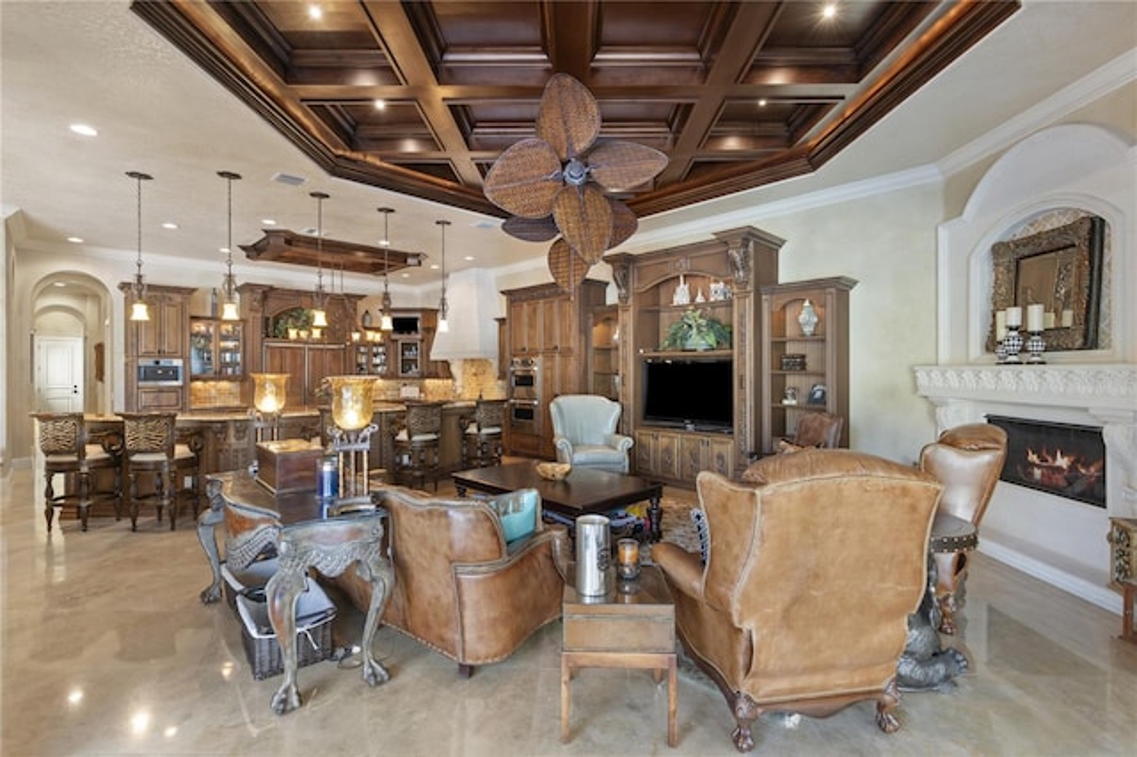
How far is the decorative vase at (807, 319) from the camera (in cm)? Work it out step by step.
Opposite edges: (812, 303), (802, 334)
Real span ≈ 32.0 cm
Span in the image = √((812 - 802)² + (334 - 303)²) = 33 px
Focal length ≈ 530 px
Distance from the camera = focal length · real span / span in the image = 530 · 32.0 / 33 = 513.9 cm
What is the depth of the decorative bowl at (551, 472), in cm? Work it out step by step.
Opposite edges: (535, 468), (572, 468)
Real span ≈ 28.3 cm
Span in the image = 572 - 535 = 37 px
Distance from the camera = focal length · real span / span in the image = 530 · 28.3 / 37 = 405.4 cm
